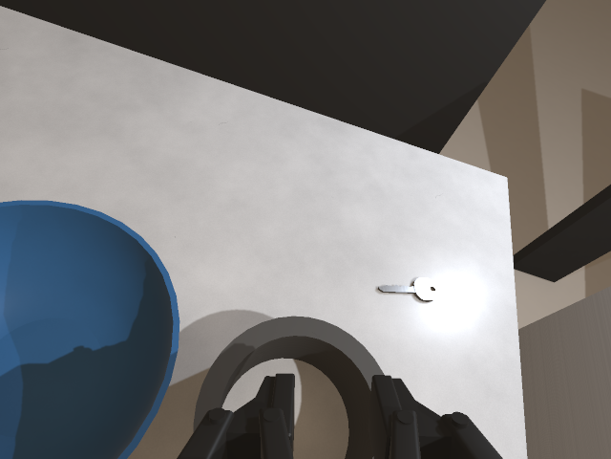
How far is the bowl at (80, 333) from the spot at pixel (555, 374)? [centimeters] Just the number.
58.2

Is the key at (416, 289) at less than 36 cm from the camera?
yes

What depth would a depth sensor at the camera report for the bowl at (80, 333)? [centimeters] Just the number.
21.9

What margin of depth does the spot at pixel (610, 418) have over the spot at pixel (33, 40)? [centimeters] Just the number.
8.0

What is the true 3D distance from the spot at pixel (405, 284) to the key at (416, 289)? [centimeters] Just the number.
0.9

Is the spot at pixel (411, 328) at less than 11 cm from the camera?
no

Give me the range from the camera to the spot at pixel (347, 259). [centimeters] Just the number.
28.5

